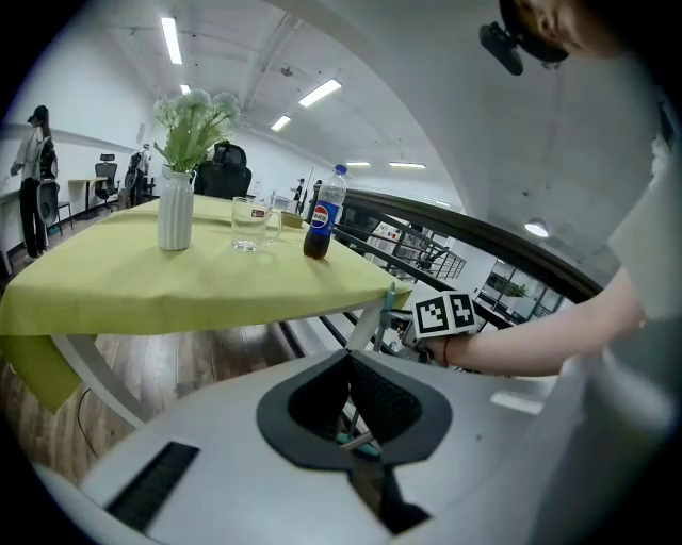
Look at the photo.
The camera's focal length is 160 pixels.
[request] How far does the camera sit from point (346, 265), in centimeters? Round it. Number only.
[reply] 44
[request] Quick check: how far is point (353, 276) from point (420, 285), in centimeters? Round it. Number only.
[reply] 323
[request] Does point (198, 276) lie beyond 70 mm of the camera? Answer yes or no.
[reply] Yes
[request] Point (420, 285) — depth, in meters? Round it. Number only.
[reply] 3.18
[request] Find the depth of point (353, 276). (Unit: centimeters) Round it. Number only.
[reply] 38
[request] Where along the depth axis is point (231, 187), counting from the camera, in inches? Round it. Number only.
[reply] 38
